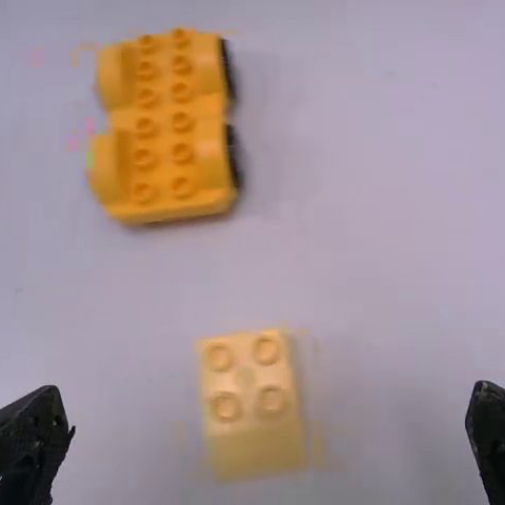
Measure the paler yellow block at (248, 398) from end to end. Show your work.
Physical size ≈ 4.8 cm
Endpoints: (239, 334), (260, 474)
Apparent size = √((260 − 239)² + (474 − 334)²) = 142 px
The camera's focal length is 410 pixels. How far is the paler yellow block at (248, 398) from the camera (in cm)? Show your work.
Depth = focal length × physical size ÷ apparent size = 410 × 4.8 ÷ 142 = 13.9 cm
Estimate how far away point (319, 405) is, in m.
0.150
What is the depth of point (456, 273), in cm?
16.0
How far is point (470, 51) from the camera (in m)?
0.197
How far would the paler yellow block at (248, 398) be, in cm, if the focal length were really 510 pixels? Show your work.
Depth = focal length × physical size ÷ apparent size = 510 × 4.8 ÷ 142 = 17.2 cm
